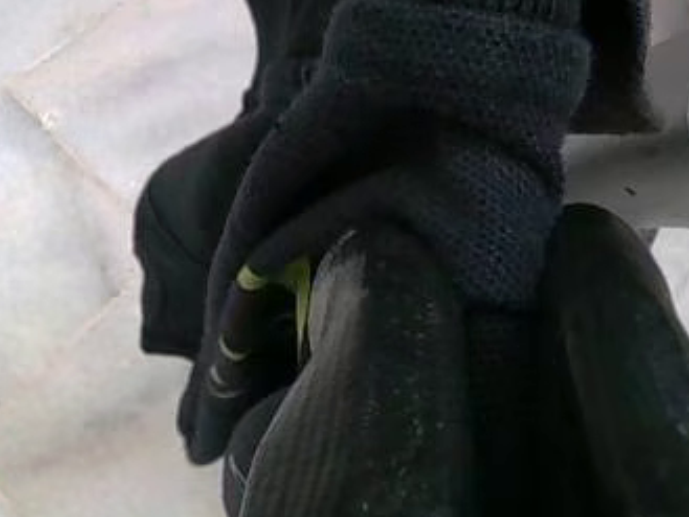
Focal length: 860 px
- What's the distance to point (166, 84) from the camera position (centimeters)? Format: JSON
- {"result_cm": 86.7}
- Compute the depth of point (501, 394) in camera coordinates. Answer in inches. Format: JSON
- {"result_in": 2.9}
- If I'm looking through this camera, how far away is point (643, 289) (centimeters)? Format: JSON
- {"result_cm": 7.0}
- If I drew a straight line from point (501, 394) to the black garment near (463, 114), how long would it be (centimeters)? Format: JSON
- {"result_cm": 2.6}
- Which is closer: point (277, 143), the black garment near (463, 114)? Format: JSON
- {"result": "black garment near (463, 114)"}
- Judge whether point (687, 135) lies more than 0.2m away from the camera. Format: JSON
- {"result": true}
